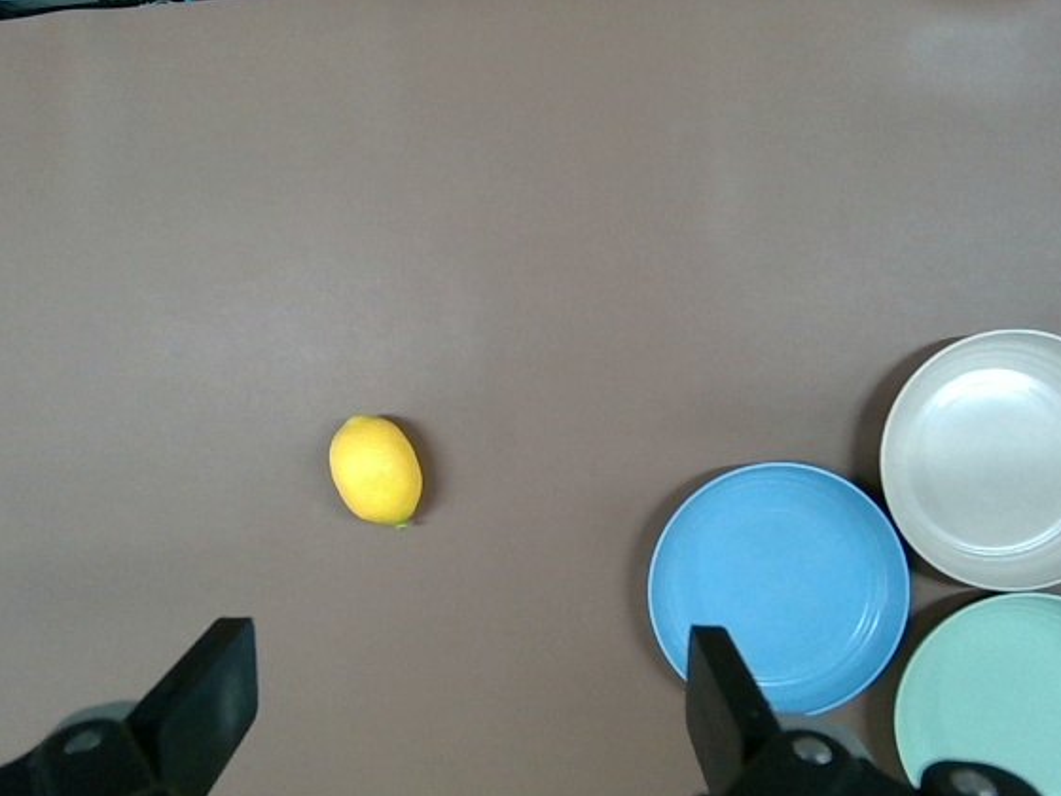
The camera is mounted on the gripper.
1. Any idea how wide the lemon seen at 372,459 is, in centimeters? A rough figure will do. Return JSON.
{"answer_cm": 6}
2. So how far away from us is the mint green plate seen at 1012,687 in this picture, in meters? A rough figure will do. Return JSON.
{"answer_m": 0.56}
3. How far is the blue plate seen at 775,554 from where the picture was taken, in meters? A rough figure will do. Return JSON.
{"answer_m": 0.57}
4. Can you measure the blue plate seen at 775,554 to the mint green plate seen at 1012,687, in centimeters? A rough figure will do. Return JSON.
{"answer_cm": 21}
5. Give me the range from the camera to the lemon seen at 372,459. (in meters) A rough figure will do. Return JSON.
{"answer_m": 0.54}
